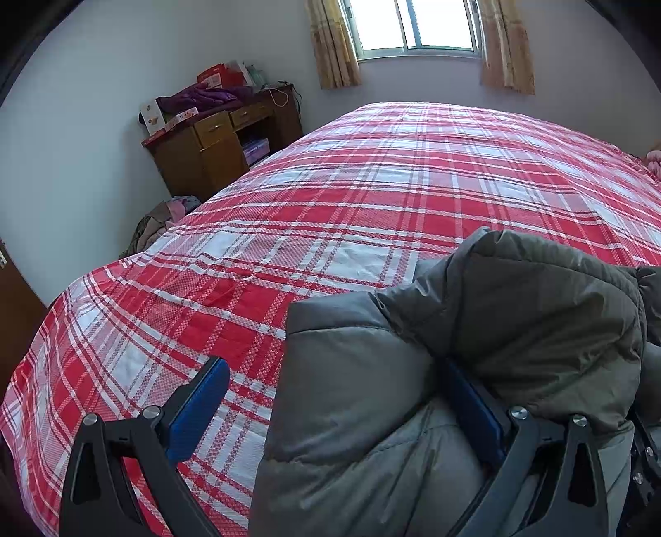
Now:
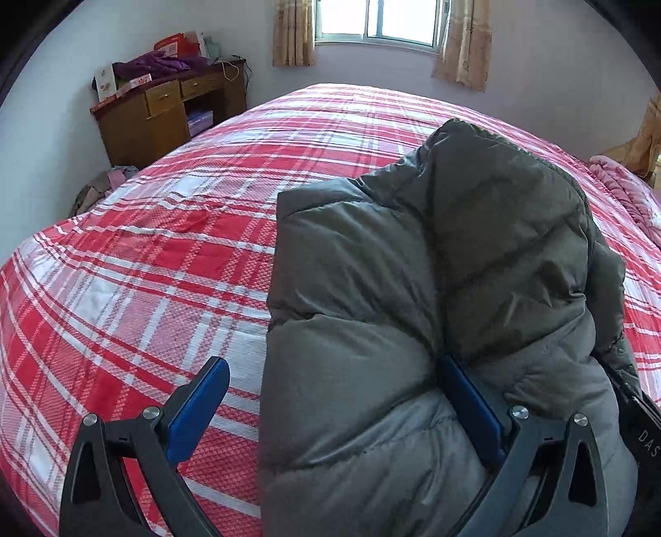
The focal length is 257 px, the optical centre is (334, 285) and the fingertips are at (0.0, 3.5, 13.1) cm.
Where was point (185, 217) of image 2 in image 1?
[213, 287]
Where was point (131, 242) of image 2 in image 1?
[162, 310]
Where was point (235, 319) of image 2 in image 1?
[249, 418]
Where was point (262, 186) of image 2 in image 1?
[294, 247]
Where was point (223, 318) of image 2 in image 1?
[238, 415]
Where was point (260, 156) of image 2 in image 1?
[297, 205]
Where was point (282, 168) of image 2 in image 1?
[318, 221]
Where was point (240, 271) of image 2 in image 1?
[259, 362]
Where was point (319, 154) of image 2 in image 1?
[361, 198]
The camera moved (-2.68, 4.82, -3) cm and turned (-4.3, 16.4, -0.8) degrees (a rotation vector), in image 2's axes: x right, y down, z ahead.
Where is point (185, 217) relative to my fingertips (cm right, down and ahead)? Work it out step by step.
In image 1: (213, 287)
Lens distortion: too large to triangulate
Estimated depth ≈ 20.3 cm
Right of the camera ≈ -13.8 cm
Down from the camera ≈ -6.3 cm
From the fingertips = (right, down, depth) − fingertips = (-13.8, -6.3, 20.3) − (0.0, 3.5, 13.1) = (-13.8, -9.8, 7.2) cm
Between the fingers? no
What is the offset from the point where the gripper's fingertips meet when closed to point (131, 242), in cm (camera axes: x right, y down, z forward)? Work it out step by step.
In image 1: (162, 310)
Lens distortion: too large to triangulate
Estimated depth ≈ 18.1 cm
Right of the camera ≈ -18.9 cm
Down from the camera ≈ -4.1 cm
From the fingertips = (right, down, depth) − fingertips = (-18.9, -4.1, 18.1) − (0.0, 3.5, 13.1) = (-18.9, -7.6, 5.0) cm
Between the fingers? no
